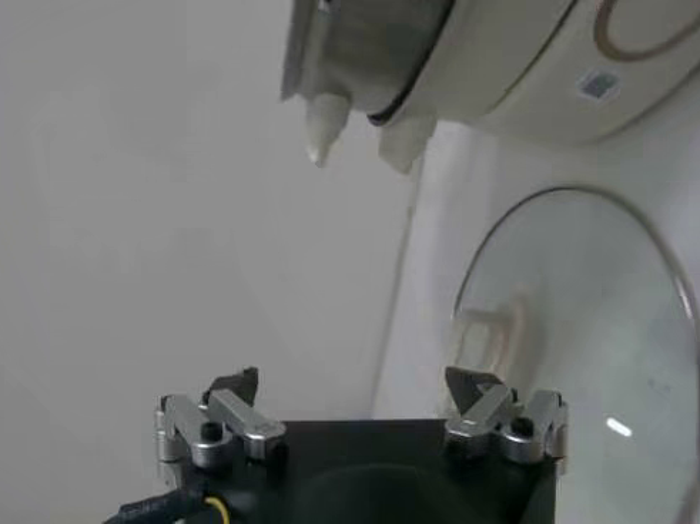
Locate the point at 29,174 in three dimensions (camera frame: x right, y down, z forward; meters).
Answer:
(-0.428, -0.117, 0.601)

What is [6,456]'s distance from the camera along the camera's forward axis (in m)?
0.657

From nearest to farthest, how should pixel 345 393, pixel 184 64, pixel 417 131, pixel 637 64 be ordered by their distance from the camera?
pixel 637 64, pixel 417 131, pixel 184 64, pixel 345 393

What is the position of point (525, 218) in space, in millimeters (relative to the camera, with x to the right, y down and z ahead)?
(147, -37, 403)

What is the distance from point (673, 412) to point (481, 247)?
0.791ft

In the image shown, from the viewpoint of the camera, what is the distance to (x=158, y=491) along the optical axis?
705 mm

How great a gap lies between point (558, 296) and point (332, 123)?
203 millimetres

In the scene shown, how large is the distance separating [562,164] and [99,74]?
568mm

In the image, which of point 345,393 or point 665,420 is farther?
point 345,393

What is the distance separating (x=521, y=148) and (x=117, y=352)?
23.26 inches

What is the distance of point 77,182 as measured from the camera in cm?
61.3

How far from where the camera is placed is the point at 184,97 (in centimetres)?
61.9

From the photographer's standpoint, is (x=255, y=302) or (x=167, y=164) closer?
(x=167, y=164)

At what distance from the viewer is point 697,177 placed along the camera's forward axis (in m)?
0.251

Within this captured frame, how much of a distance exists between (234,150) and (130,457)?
0.486 meters

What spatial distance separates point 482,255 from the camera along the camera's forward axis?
46.3cm

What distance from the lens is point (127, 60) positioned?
598 mm

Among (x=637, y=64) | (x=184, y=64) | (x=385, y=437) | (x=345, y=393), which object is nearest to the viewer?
(x=385, y=437)

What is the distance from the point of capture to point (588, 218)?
1.080ft

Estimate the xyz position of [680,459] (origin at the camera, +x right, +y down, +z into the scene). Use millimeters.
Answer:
(162, 97, 235)

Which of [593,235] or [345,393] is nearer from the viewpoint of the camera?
[593,235]

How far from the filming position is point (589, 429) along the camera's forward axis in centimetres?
29.5

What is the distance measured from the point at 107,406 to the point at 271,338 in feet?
0.859
